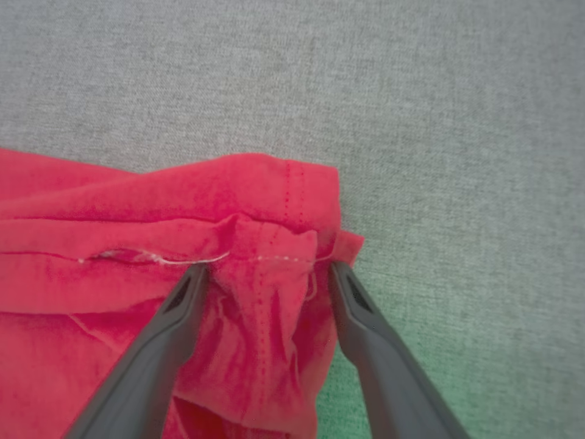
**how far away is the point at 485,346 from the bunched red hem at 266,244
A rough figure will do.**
8 cm.

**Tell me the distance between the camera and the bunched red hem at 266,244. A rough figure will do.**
9 cm.

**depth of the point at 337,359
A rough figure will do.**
10 cm.

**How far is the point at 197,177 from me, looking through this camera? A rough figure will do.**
10 cm.

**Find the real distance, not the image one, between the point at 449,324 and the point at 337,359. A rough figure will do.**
4 cm.

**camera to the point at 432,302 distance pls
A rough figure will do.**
11 cm.

